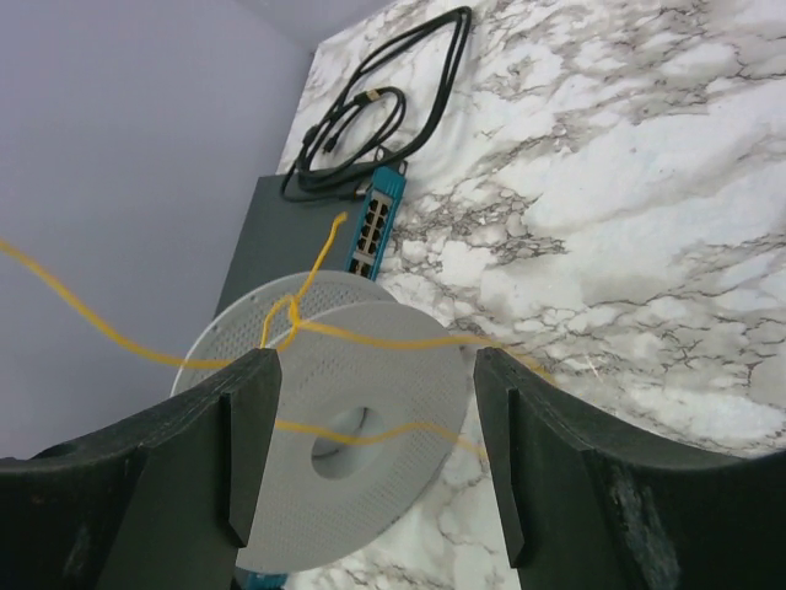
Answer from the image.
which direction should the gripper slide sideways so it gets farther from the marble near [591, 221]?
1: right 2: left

2

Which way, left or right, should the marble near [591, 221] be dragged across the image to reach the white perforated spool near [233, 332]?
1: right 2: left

2

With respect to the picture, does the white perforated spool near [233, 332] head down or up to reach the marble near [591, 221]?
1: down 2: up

2

